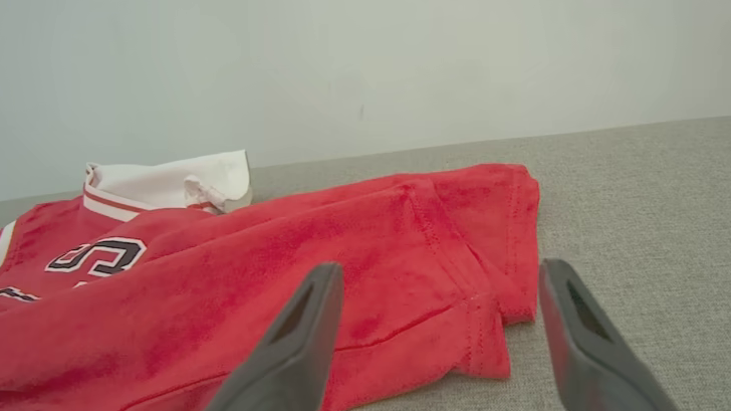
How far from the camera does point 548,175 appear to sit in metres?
0.352

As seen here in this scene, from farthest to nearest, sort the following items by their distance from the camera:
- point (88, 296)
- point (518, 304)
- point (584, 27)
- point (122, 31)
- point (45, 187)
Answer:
1. point (45, 187)
2. point (122, 31)
3. point (584, 27)
4. point (88, 296)
5. point (518, 304)

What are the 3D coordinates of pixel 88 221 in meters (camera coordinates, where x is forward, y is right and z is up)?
(0.388, -0.192, -0.013)

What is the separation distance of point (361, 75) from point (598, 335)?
581 millimetres

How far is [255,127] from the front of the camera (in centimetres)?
69.0

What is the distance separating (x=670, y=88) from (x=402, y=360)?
541 millimetres

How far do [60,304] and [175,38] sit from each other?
49.7 centimetres

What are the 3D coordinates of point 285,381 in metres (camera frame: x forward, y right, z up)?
(0.083, -0.013, -0.029)

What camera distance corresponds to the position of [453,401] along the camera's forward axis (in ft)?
0.641

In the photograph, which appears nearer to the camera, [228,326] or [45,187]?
[228,326]

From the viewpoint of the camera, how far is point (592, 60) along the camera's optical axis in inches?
22.28

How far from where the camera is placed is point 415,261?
24.2 cm

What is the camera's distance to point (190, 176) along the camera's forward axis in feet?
1.150

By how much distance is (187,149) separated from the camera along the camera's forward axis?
723mm

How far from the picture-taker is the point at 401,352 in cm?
20.5

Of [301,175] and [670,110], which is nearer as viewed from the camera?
[301,175]

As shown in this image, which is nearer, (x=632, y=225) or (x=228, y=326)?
(x=228, y=326)

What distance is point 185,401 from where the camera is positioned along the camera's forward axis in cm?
20.9

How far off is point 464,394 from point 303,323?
12.9 cm

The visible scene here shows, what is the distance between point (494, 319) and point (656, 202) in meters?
0.164

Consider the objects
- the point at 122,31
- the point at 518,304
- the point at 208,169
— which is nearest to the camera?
the point at 518,304

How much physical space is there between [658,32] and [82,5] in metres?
0.678

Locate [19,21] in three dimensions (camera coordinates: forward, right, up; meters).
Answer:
(0.696, -0.413, 0.220)
